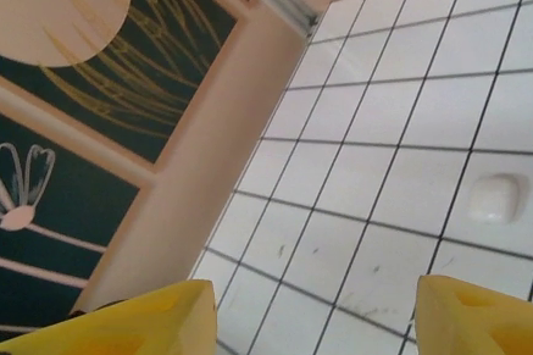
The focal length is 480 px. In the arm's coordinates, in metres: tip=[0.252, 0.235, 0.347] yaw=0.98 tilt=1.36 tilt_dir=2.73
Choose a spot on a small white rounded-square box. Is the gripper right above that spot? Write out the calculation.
Small white rounded-square box: at (497, 197)
Spot straight below the gripper: below the image
Gap right in the image ≈ -0.046 m
Gap up in the image ≈ 0.241 m
Image right, in the arm's axes = (cos(yaw), sin(yaw)) = (cos(0.98), sin(0.98)) = (0.557, 0.830)
Image up, in the arm's axes = (-sin(yaw), cos(yaw)) = (-0.830, 0.557)
Move = gap right * image right + gap up * image up = -0.046 * (0.557, 0.830) + 0.241 * (-0.830, 0.557) = (-0.226, 0.096) m
Goal = tip + move = (0.252, 0.235) + (-0.226, 0.096) = (0.026, 0.331) m
Length of the move = sqrt((-0.226)^2 + 0.096^2) = 0.246 m
Lined up (within 0.02 m)? 0.246 >= 0.02, so no
